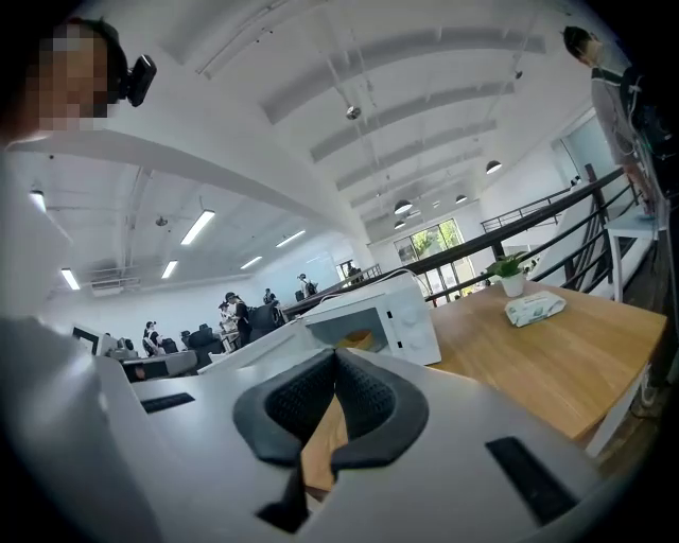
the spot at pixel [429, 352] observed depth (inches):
15.3
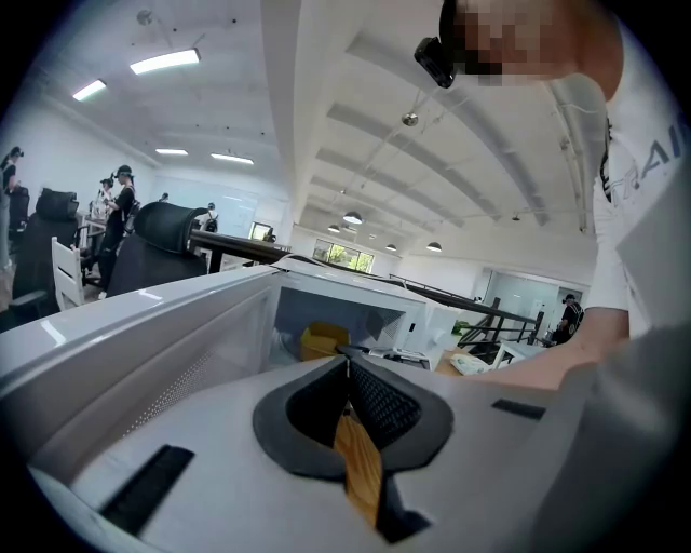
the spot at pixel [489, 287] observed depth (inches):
183.1
